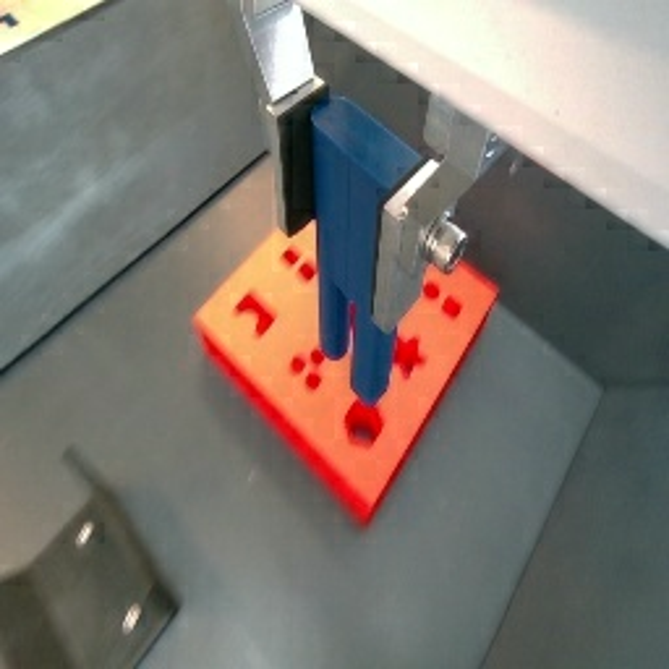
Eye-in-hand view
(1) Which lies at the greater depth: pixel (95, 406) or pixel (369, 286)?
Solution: Pixel (95, 406).
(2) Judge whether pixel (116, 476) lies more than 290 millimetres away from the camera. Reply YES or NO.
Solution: YES.
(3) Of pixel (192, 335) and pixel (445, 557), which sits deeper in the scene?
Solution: Pixel (192, 335).
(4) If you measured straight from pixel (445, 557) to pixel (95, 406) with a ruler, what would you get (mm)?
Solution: 373 millimetres.
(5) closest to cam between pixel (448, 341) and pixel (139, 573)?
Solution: Pixel (139, 573).
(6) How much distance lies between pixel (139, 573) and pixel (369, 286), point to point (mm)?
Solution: 275 millimetres.
